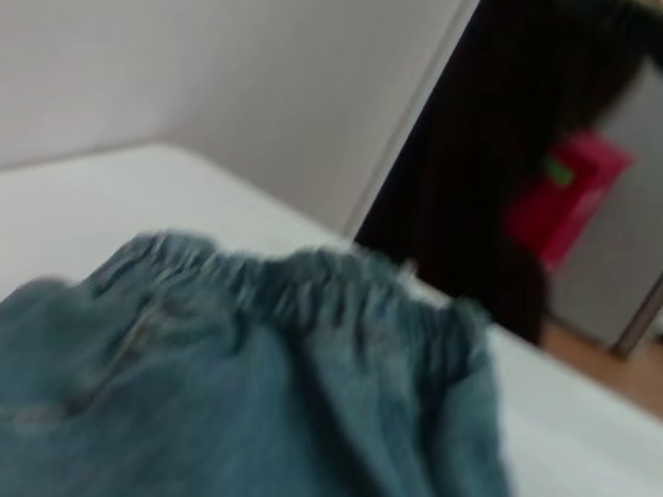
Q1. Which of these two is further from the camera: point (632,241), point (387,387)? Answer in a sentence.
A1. My answer is point (632,241).

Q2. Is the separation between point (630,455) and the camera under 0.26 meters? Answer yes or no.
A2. no

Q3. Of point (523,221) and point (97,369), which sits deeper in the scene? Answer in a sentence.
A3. It would be point (523,221).

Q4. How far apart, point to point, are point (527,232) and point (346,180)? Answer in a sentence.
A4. My estimate is 1.72 meters.

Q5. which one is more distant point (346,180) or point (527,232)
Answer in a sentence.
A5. My answer is point (527,232).

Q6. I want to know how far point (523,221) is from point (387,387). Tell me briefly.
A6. Straight line: 2.61 meters.

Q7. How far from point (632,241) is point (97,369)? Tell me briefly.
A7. approx 2.95 meters

